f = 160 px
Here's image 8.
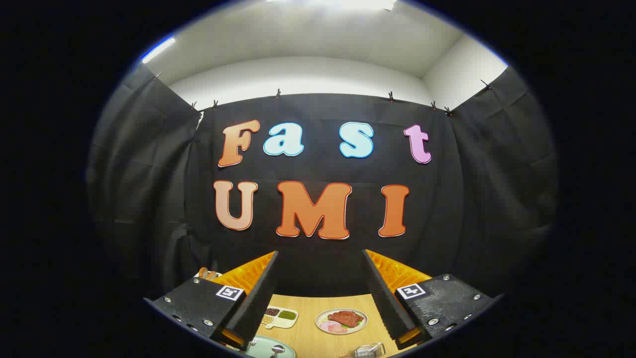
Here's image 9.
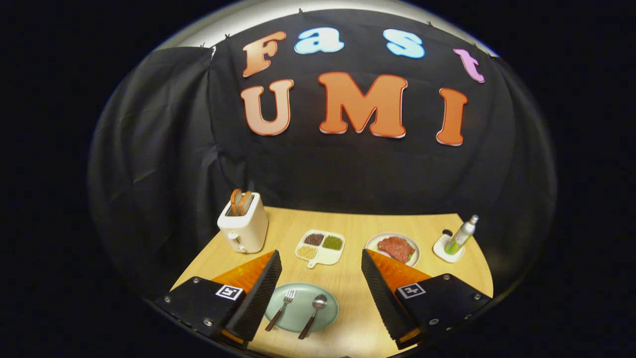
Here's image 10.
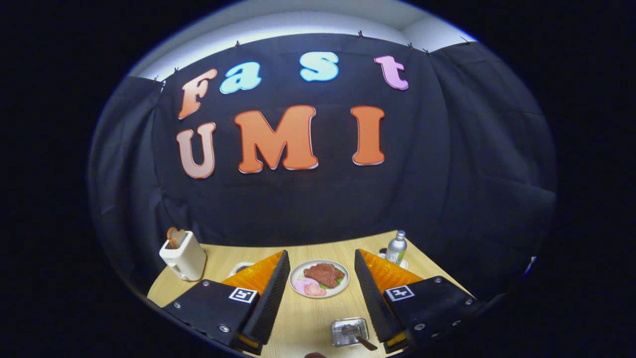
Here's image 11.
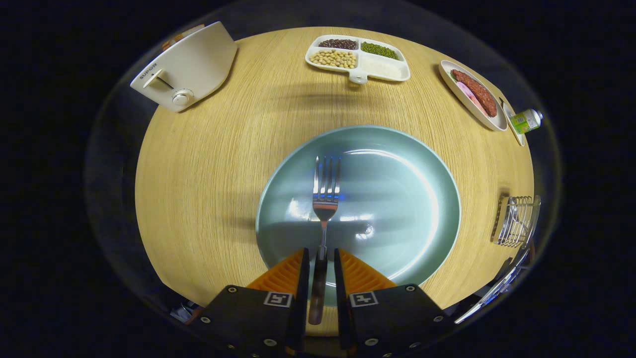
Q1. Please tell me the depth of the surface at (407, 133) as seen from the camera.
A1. Approx. 17.7cm.

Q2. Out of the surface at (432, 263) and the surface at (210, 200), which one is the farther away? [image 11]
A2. The surface at (210, 200).

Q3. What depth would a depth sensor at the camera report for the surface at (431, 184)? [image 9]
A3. Approx. 66.1cm.

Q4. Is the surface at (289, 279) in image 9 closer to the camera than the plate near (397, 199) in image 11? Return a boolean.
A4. False

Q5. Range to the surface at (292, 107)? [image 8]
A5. Approx. 89.2cm.

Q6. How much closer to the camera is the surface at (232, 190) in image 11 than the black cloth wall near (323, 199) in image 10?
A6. 57.1cm.

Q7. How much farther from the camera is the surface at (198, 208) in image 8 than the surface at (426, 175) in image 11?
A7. 61.9cm.

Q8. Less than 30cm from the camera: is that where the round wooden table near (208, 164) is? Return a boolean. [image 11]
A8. True

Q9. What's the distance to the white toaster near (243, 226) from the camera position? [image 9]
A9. Approx. 44.2cm.

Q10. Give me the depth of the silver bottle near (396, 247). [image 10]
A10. Approx. 42.6cm.

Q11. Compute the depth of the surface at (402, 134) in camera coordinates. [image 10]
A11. Approx. 68.5cm.

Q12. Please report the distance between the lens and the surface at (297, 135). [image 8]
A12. Approx. 84.5cm.

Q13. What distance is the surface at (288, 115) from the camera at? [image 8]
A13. Approx. 88.0cm.

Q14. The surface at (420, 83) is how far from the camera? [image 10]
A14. Approx. 59.3cm.

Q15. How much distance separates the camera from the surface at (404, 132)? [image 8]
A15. Approx. 83.2cm.

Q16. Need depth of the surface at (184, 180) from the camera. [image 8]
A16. Approx. 75.2cm.

